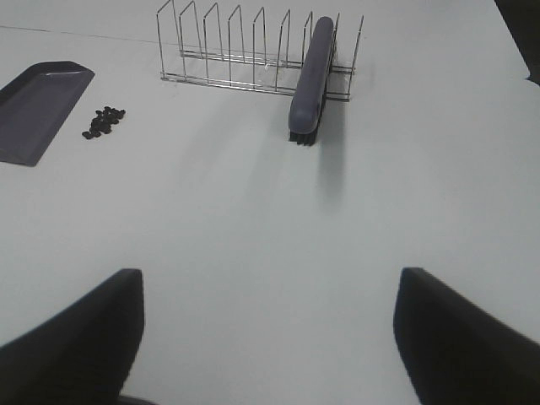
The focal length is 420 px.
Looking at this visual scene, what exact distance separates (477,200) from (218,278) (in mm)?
311

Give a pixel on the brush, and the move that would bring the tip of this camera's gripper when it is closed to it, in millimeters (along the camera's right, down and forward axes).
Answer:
(310, 76), offset (44, -152, 336)

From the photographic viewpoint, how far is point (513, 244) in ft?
1.477

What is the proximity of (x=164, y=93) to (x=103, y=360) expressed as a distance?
59.4 centimetres

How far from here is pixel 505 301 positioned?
40.3cm

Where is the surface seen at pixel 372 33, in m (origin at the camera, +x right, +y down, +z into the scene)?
(0.190, -0.287, 0.790)

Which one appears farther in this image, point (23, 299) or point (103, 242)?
point (103, 242)

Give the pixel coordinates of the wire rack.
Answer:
(245,51)

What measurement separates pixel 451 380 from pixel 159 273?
36.4cm

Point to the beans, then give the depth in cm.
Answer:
(103,121), 58.9 cm

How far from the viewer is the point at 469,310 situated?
3.71 inches

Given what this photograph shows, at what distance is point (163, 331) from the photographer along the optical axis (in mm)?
378

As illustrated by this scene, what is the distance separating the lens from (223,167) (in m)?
0.529

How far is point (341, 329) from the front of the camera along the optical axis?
38.1 centimetres

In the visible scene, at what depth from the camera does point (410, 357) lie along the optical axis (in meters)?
0.111

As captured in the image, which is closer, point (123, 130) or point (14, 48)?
point (123, 130)

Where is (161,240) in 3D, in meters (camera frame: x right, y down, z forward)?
(-0.115, 0.055, 0.448)

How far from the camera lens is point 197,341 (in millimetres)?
372

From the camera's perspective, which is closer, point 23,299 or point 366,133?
point 23,299
